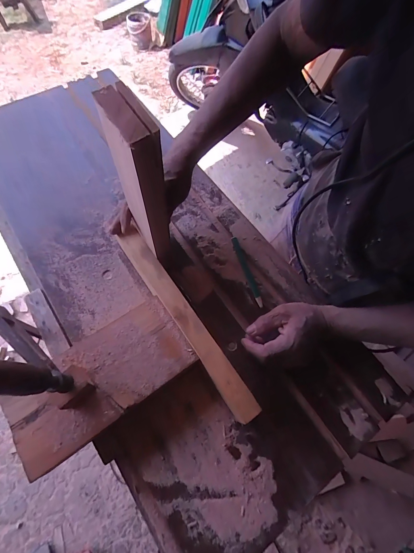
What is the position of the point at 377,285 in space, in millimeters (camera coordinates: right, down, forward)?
(240, 13, 384)

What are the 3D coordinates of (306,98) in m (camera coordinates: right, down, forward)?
(0.417, -0.748, 1.150)

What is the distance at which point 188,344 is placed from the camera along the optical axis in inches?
15.69

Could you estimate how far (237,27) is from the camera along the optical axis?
1.070 metres

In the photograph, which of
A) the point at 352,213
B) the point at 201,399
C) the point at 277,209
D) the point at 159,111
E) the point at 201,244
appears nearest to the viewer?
the point at 352,213

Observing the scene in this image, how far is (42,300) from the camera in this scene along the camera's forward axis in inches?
18.36

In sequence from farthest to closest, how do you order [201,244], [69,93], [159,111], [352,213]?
1. [159,111]
2. [69,93]
3. [201,244]
4. [352,213]

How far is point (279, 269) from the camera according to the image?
1.682 feet

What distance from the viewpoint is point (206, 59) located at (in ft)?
4.266

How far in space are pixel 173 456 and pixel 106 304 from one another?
0.256m

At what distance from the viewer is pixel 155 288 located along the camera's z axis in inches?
16.55

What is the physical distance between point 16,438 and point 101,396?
10.9cm

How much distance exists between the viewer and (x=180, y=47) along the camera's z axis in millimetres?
1284

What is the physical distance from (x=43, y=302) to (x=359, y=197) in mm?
497

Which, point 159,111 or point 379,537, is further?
point 159,111

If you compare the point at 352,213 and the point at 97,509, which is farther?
the point at 97,509

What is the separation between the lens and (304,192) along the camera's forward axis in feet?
1.749

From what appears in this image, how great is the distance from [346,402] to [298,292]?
0.612 feet

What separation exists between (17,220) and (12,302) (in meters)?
0.957

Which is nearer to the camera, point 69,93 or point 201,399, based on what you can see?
point 201,399

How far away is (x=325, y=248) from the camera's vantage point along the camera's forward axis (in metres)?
0.424

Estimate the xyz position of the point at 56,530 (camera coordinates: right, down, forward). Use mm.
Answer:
(-527, 888, 955)

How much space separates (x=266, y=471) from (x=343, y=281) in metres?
0.297
